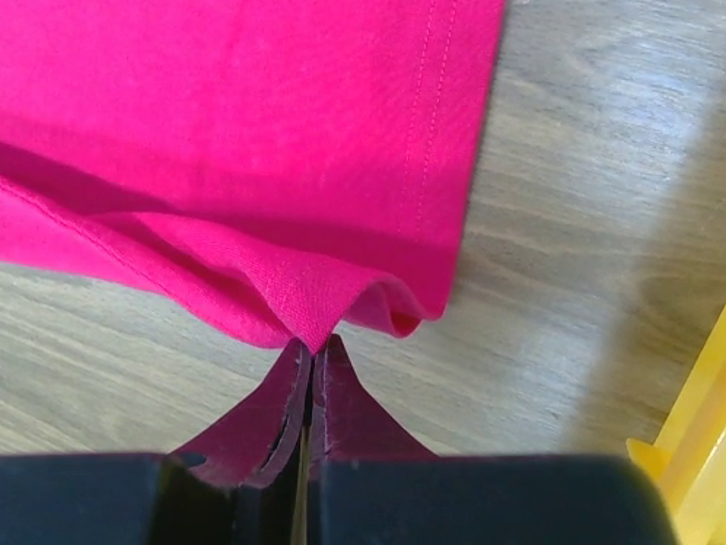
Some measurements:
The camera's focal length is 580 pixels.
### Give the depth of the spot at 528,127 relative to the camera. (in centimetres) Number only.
18.1

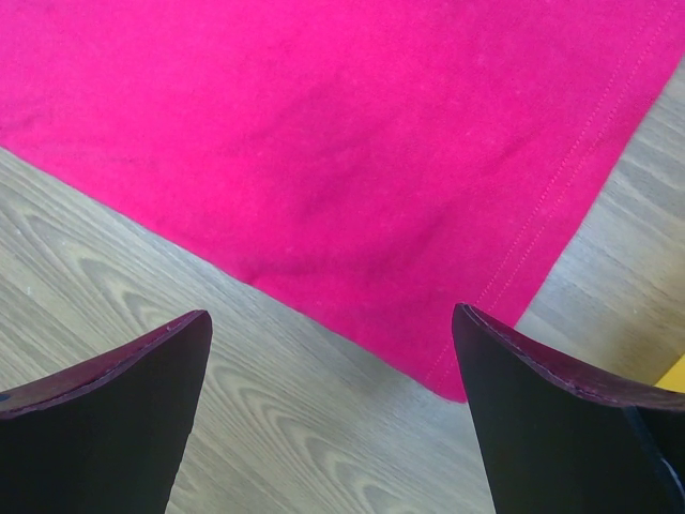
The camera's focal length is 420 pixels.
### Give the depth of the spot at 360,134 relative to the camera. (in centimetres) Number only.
21.2

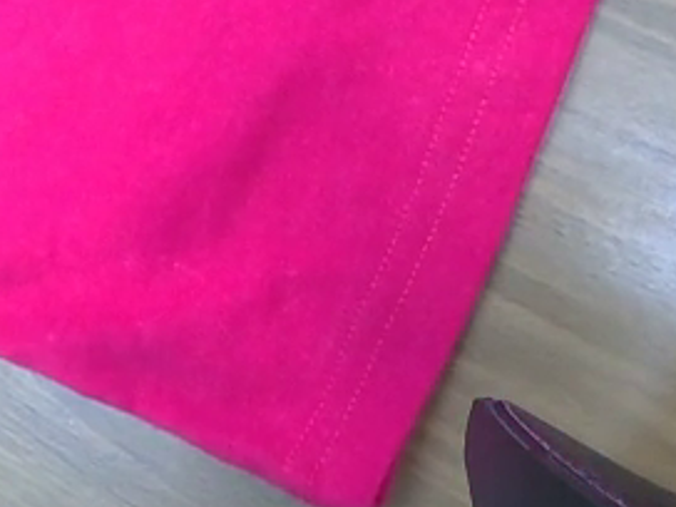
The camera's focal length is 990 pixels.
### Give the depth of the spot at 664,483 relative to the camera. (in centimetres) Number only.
21.6

